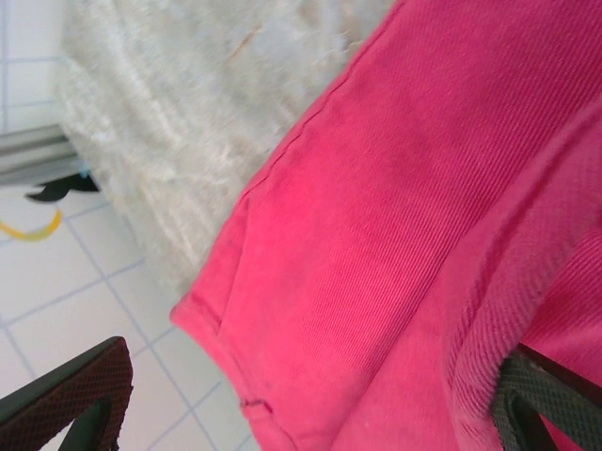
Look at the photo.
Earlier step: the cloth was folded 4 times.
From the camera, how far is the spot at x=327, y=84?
About 157 millimetres
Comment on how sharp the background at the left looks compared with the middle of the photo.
The background at the left is blurrier than the middle of the photo.
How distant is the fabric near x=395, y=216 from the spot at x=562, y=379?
About 94 millimetres
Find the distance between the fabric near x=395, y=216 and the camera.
About 155 millimetres
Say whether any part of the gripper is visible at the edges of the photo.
Yes, it is.
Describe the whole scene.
A bright pink cloth with stitched edges and a raised fold fills much of the view, with dark gripper fingers at the lower left and lower right. Behind it are a mottled pale grey surface and white tiles with grey lines. A curved yellow item and a small black item appear at the left.
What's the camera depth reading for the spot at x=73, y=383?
About 73 millimetres
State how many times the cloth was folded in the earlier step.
4 times
